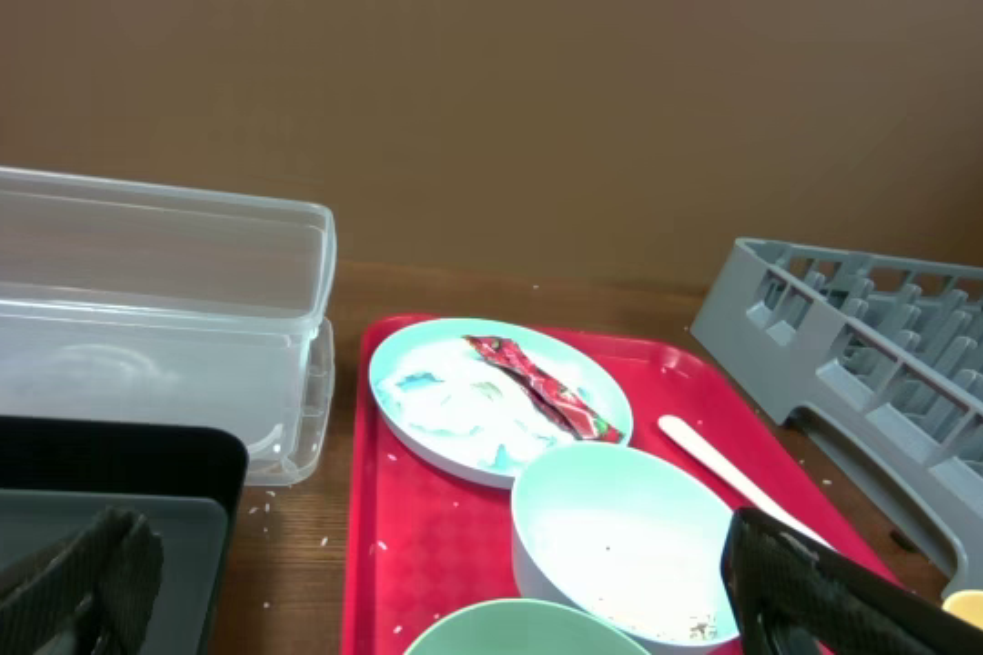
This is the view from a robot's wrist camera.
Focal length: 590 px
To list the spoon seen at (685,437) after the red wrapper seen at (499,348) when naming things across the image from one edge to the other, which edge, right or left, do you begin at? left
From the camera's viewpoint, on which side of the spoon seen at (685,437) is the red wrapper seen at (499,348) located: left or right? left
